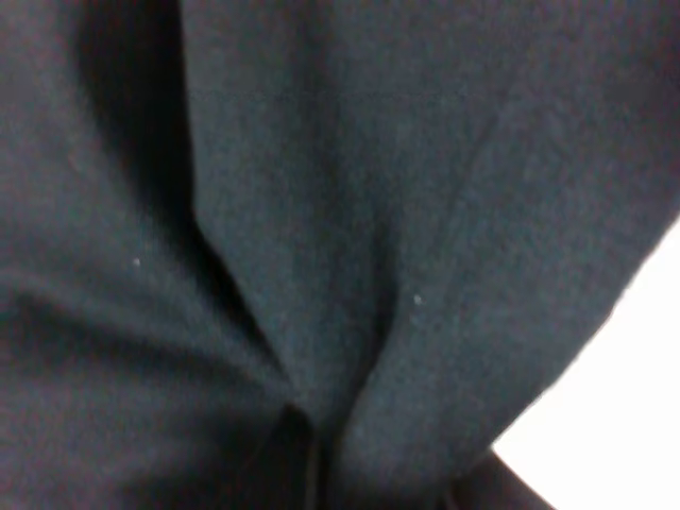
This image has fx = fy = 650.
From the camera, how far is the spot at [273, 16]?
About 15.9 cm
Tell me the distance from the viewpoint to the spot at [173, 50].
About 16.3 cm
